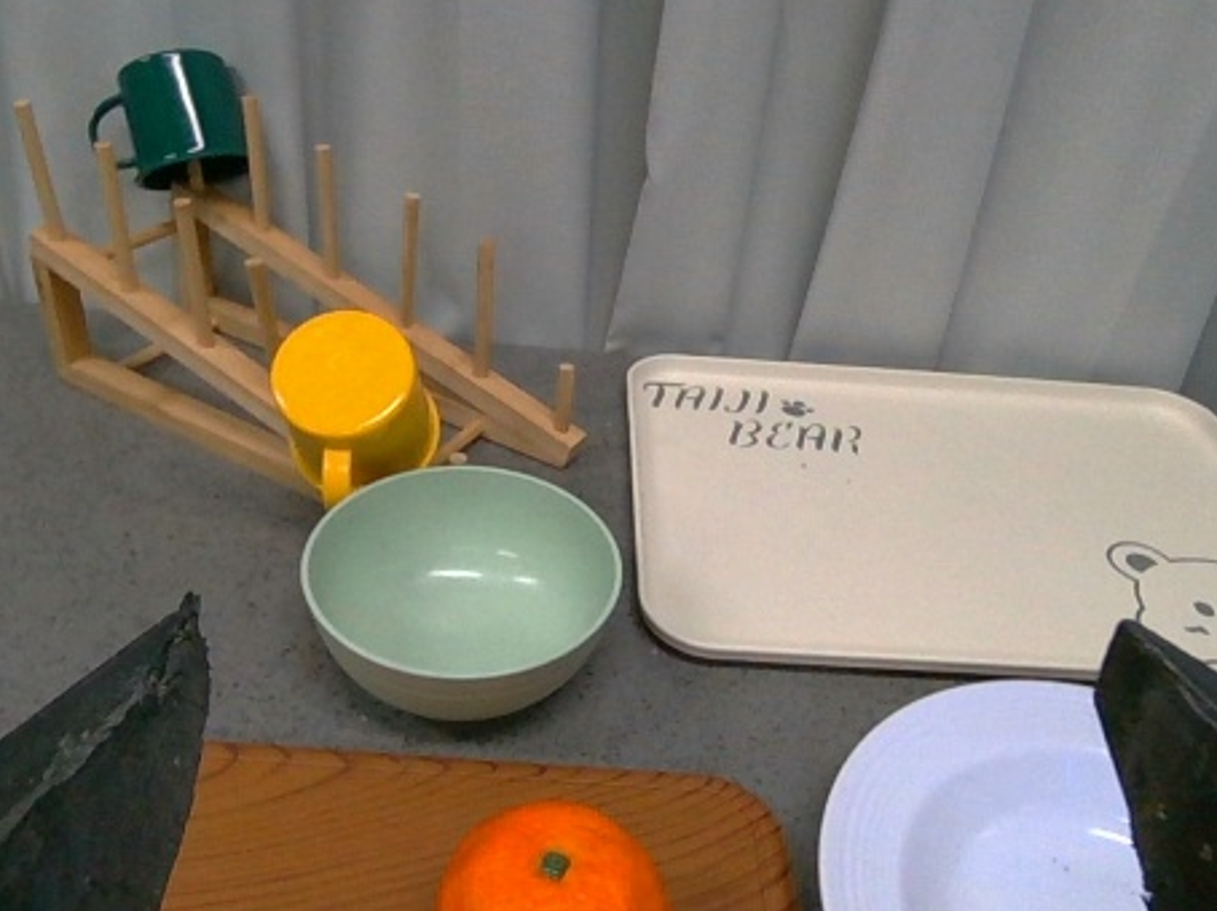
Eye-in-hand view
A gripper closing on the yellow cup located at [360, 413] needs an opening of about 0.063m.
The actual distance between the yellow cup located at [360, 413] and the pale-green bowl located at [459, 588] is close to 0.097m.
